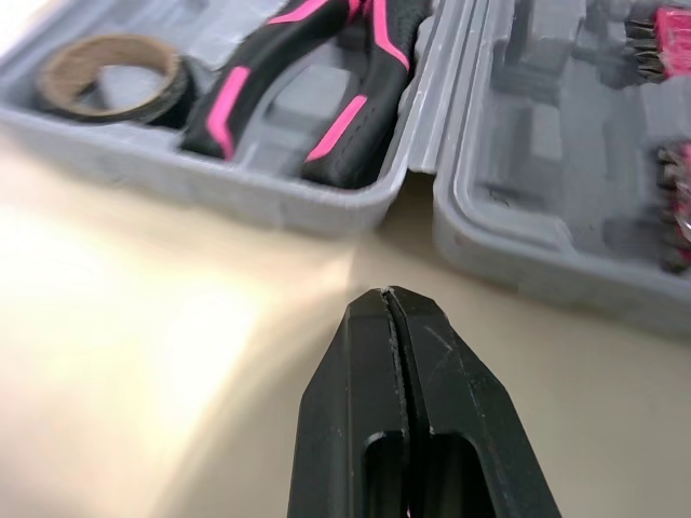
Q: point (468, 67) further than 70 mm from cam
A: yes
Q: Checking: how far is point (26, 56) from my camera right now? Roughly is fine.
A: 122 mm
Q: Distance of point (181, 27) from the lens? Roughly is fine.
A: 146 mm
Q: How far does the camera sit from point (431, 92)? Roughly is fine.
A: 125 mm
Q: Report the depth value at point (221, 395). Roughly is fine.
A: 93 mm
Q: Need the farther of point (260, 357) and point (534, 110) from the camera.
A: point (534, 110)
